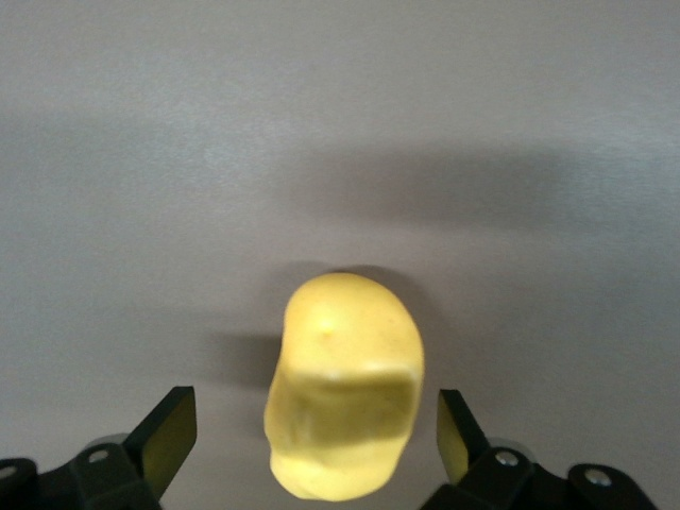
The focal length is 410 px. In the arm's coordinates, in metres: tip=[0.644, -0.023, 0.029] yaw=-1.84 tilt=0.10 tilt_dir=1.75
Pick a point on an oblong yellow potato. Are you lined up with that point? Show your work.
Oblong yellow potato: pixel (343, 401)
Spot straight below the gripper: (317, 415)
Gap right in the image ≈ 0.013 m
Gap up in the image ≈ 0.018 m
Image right, in the arm's axes = (cos(yaw), sin(yaw)) = (cos(-1.84), sin(-1.84)) = (-0.266, -0.964)
Image up, in the arm's axes = (-sin(yaw), cos(yaw)) = (0.964, -0.266)
Move = gap right × image right + gap up × image up = 0.013 × (-0.266, -0.964) + 0.018 × (0.964, -0.266) = (0.014, -0.017) m
Goal = tip + move = (0.644, -0.023) + (0.014, -0.017) = (0.658, -0.040) m
Distance to move = √(0.014² + (-0.017)²) = 0.022 m
Lined up (within 0.02 m)? 0.022 ≥ 0.02, so no
